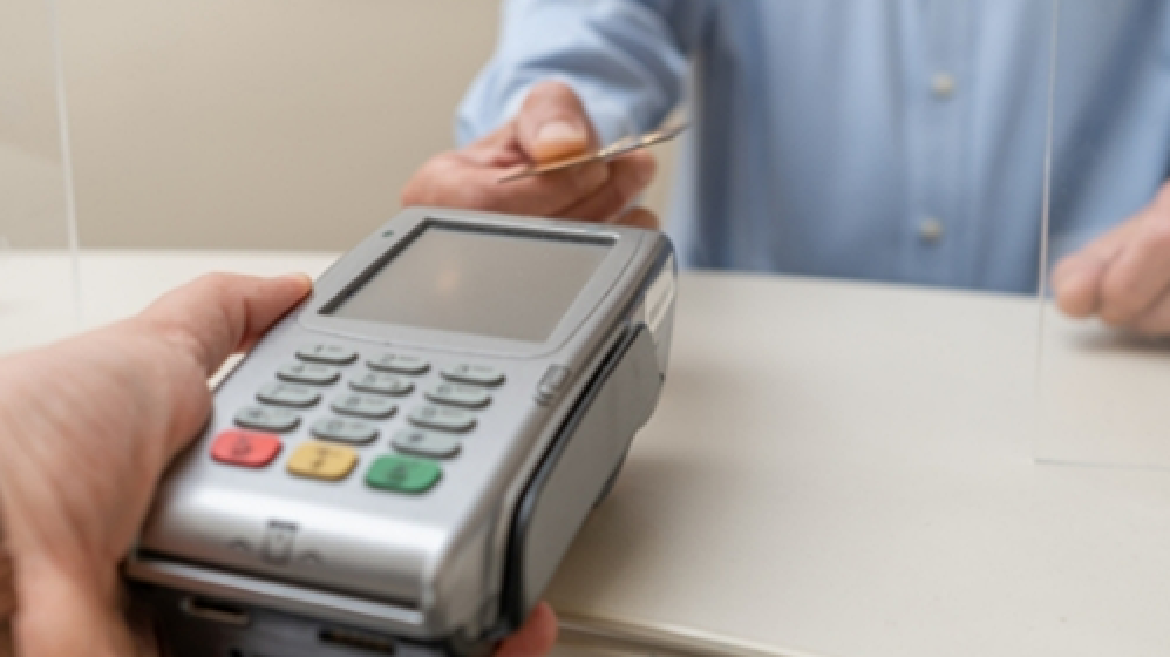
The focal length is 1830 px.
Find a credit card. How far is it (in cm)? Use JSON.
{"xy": [596, 153], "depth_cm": 66.1}
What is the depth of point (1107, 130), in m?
0.668
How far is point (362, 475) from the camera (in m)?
0.494
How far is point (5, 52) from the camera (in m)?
0.712
